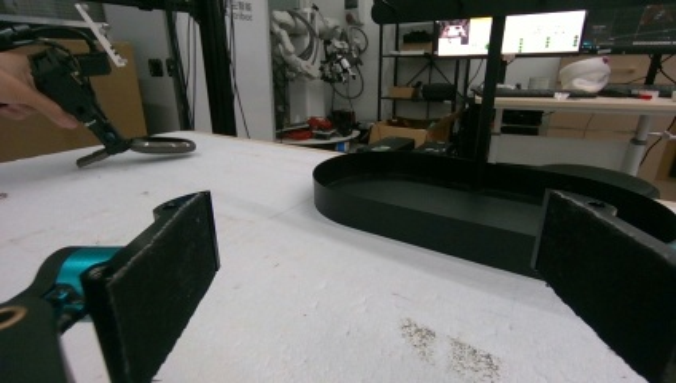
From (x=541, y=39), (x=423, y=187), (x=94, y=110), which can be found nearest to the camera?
(x=423, y=187)

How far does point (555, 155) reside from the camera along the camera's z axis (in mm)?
1694

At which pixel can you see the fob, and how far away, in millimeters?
(163, 146), 510 millimeters

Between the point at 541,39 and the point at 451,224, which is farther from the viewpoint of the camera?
the point at 541,39

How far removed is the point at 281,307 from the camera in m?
0.204

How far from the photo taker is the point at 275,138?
113.63 inches

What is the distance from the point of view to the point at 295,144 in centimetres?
301.2

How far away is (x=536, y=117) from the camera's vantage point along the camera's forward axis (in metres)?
2.010

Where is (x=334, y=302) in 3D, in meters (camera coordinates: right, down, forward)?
(-0.002, 0.067, 0.208)

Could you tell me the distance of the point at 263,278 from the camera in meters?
0.231

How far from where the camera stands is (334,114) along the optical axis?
3491 mm

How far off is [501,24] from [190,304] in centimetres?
33.6

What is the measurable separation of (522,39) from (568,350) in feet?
5.475

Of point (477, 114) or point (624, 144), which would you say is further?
point (477, 114)

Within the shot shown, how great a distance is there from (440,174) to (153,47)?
2.291 metres

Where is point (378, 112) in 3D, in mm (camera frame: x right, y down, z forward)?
(400, -770, 3407)

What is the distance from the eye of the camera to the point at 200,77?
1.730 meters

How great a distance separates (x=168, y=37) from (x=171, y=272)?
1.678m
